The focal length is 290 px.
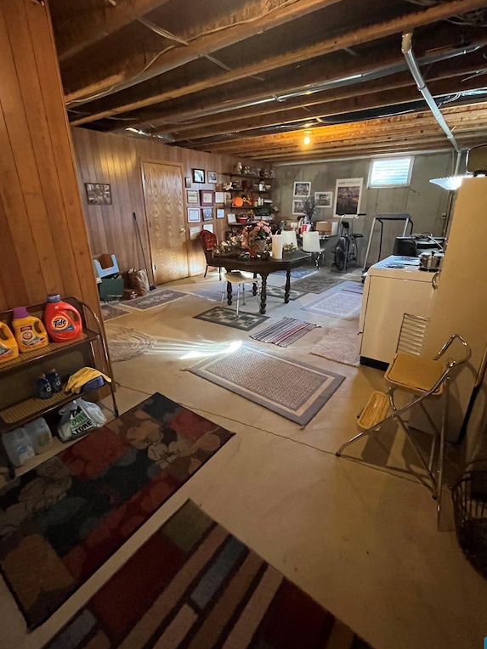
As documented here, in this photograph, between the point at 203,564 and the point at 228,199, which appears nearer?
the point at 203,564

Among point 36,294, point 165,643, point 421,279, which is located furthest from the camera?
point 421,279

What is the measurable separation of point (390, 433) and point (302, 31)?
2841 millimetres

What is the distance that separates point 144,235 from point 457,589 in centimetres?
544

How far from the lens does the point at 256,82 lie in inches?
108

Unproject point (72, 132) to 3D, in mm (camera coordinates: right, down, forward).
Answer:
(-2340, -2650, 3910)

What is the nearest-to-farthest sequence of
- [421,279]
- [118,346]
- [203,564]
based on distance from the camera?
[203,564]
[421,279]
[118,346]

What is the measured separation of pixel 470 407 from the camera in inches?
70.0

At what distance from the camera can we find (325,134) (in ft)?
14.6

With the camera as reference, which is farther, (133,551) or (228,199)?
(228,199)

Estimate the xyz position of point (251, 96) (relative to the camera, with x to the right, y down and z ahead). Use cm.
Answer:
(7, -222, 274)

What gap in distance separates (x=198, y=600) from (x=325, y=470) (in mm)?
877

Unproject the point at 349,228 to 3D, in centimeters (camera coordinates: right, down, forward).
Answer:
(256, -233, 693)

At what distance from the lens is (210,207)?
6.20 m

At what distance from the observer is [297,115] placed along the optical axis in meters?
3.45

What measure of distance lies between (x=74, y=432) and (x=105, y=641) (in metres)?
1.16

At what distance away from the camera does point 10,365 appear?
5.11 ft

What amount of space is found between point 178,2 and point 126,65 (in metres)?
0.78

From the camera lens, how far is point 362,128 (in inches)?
162

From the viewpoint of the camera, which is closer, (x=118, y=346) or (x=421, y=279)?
(x=421, y=279)

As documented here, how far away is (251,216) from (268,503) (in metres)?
6.76

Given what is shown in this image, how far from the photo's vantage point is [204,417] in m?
2.11

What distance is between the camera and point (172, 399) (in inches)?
90.7
